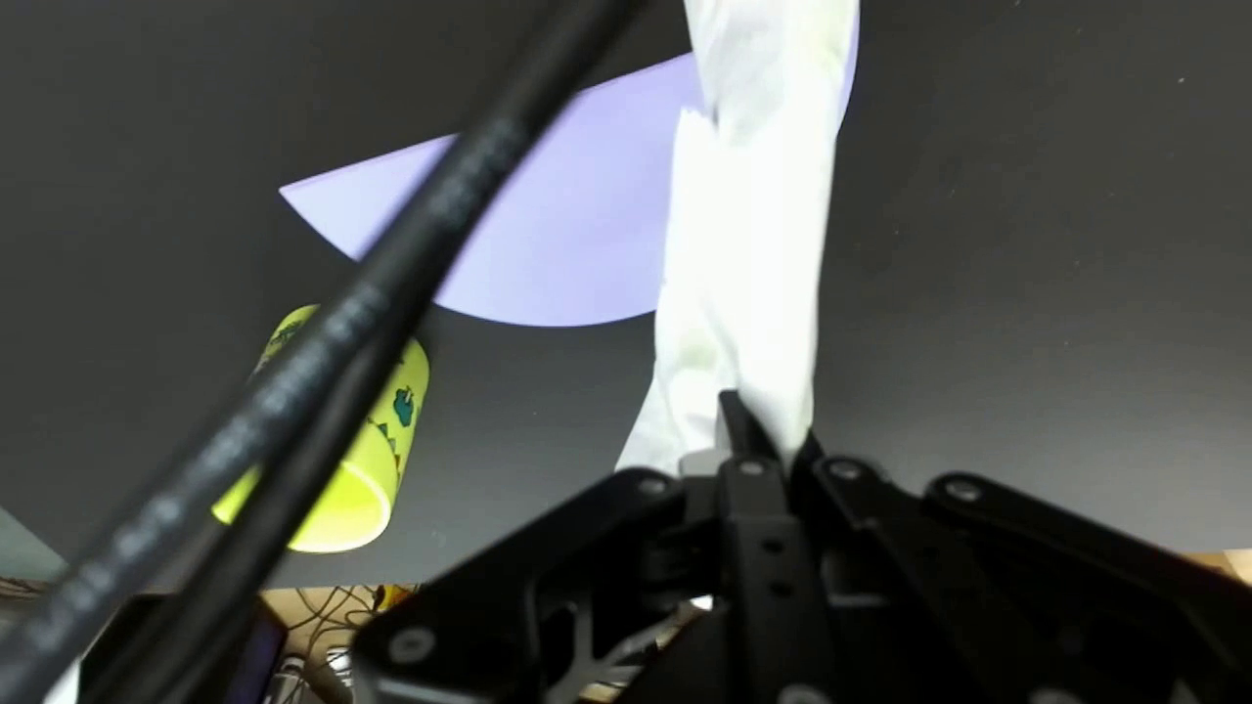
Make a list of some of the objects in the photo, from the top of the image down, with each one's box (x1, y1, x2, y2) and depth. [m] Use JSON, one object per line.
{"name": "purple paper semicircle", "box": [280, 54, 700, 327], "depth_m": 0.344}
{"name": "yellow green cup", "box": [212, 305, 429, 552], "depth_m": 0.361}

